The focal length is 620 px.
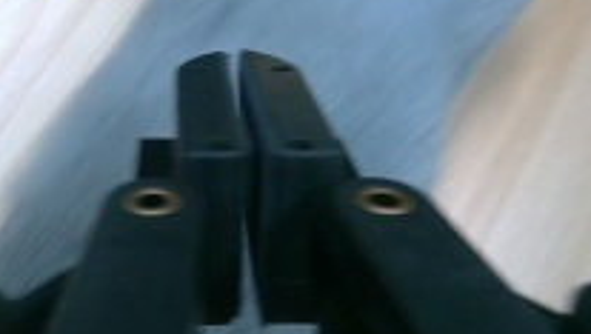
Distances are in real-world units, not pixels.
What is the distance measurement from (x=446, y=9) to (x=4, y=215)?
0.136 meters

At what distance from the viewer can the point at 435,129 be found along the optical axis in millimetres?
164

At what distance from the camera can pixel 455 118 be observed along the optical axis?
0.205 meters

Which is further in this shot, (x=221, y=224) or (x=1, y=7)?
(x=1, y=7)

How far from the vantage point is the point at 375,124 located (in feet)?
0.524

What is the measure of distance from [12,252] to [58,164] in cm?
2.6

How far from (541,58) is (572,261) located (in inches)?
2.75

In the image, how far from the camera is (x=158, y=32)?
0.181 meters

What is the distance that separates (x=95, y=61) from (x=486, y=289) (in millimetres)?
143

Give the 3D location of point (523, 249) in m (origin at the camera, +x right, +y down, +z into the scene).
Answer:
(0.064, 0.023, 0.194)

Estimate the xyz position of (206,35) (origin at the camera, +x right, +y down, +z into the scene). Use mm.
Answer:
(-26, -39, 179)

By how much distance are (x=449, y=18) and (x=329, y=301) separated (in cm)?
12.5

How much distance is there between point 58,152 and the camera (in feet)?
0.533

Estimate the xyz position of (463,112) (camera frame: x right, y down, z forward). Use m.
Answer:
(0.052, -0.018, 0.207)

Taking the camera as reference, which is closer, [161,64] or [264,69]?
[264,69]

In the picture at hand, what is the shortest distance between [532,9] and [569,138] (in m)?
0.050

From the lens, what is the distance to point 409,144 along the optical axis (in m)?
0.159

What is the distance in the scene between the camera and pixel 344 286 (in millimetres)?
76

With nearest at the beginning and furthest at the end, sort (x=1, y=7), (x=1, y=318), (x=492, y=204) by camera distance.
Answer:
(x=1, y=318) < (x=1, y=7) < (x=492, y=204)

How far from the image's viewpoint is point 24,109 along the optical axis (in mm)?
165

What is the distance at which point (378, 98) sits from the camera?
0.539 ft

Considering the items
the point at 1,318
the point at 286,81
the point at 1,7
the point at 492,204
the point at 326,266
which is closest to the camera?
the point at 1,318

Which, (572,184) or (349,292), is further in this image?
(572,184)
